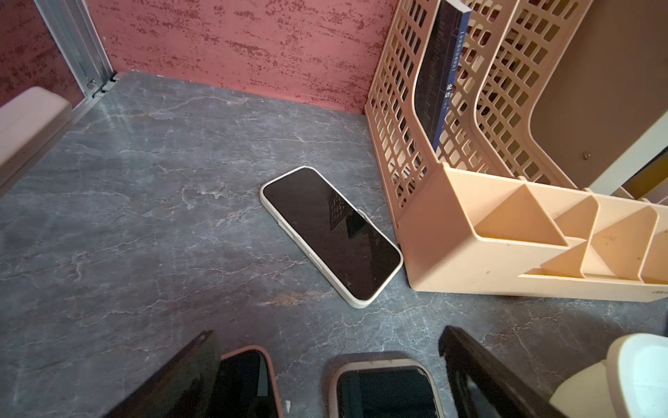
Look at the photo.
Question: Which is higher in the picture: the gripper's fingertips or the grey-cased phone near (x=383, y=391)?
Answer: The gripper's fingertips.

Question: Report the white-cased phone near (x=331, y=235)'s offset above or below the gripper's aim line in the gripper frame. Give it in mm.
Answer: Down 41 mm.

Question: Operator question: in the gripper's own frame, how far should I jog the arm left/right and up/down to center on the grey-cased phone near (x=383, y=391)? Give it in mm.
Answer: Right 36 mm, down 91 mm.

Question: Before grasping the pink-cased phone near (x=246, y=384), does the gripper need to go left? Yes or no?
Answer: Yes.

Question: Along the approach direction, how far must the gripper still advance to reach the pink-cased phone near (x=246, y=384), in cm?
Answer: About 2 cm.

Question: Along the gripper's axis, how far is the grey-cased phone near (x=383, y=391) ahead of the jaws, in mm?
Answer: About 28 mm.

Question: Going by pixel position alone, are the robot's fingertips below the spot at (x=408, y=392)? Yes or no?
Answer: No.

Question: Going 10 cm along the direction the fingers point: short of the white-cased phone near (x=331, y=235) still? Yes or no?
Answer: Yes.

